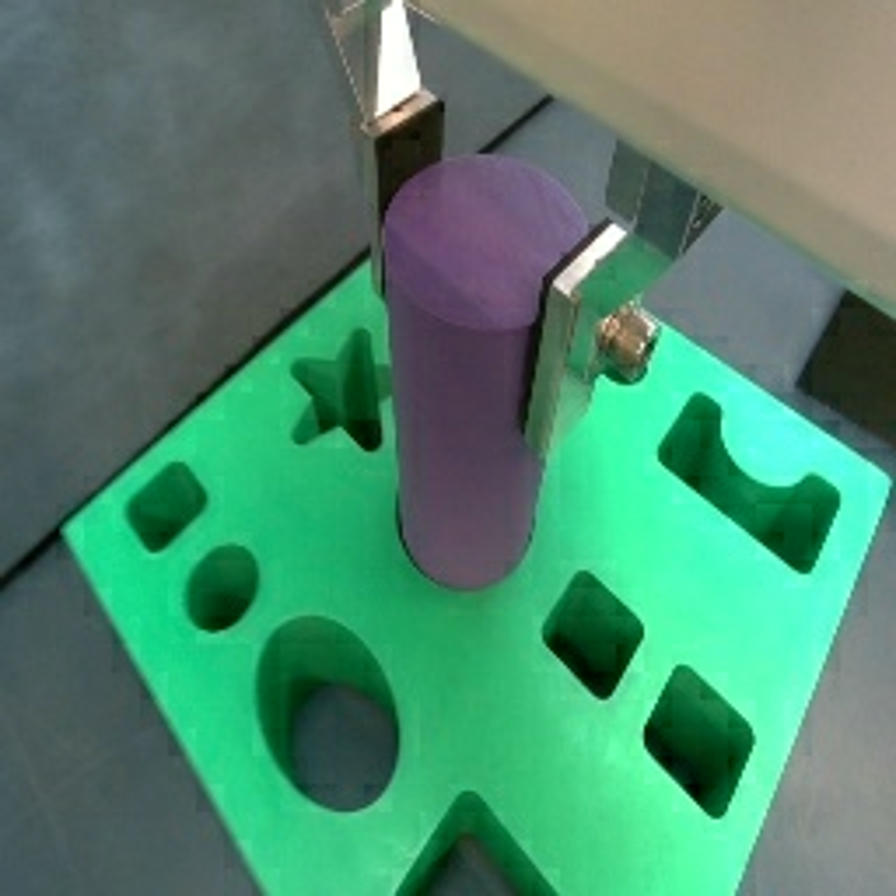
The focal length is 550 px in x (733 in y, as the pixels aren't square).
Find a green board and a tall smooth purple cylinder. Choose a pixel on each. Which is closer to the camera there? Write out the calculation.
Green board: at (621, 715), depth ≈ 17.3 cm
Tall smooth purple cylinder: at (470, 243), depth ≈ 12.4 cm
Depths: 12.4 < 17.3
Closer to the camera: tall smooth purple cylinder
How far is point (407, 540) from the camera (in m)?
0.193
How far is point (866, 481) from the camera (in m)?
0.211
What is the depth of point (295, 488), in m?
0.217
